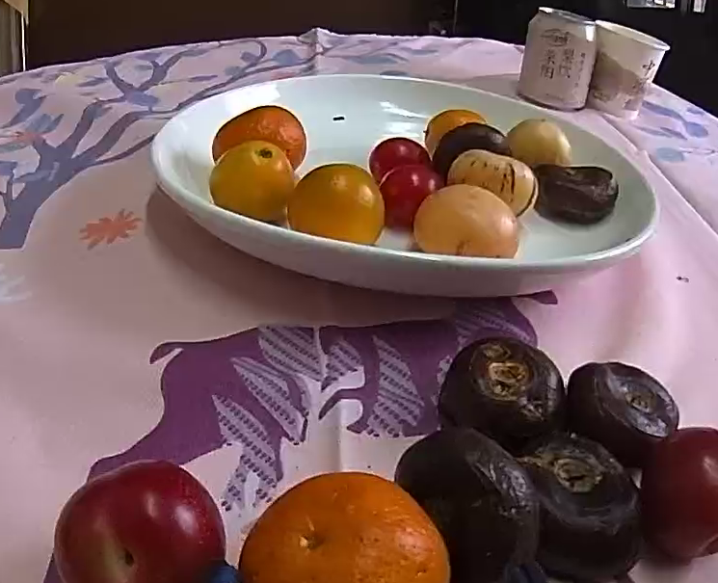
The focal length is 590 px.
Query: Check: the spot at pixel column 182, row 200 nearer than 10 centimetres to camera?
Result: no
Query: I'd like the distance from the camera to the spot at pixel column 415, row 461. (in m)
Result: 0.136
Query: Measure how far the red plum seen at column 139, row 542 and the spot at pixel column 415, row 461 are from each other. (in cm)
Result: 6.7
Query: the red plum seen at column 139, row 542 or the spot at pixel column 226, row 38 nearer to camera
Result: red plum seen at column 139, row 542
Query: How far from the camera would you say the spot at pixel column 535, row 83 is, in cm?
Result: 50.2
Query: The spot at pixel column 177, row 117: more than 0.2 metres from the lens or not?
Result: yes
